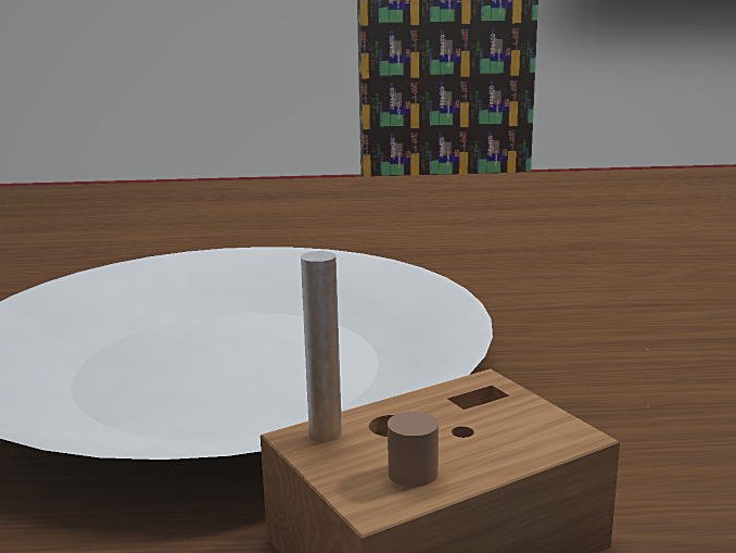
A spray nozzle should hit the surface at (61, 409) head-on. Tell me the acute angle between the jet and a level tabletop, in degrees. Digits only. 71
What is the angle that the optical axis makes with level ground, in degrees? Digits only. 18
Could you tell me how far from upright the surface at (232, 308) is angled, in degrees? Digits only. 72
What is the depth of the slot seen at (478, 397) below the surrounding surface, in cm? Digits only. 0.6
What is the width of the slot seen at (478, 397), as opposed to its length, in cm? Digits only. 0.9
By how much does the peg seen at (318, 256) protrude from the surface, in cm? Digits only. 5.5
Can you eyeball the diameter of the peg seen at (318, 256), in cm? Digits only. 1.0
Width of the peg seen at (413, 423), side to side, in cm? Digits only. 1.4
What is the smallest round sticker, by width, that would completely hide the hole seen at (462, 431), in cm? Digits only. 0.7
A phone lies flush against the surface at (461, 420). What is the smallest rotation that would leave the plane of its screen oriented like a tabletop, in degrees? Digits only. 1
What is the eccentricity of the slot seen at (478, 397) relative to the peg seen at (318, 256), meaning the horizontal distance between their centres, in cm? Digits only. 5.3
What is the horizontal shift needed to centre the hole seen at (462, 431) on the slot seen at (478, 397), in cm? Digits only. 2.4
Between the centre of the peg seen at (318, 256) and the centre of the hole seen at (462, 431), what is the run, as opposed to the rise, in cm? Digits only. 4.1
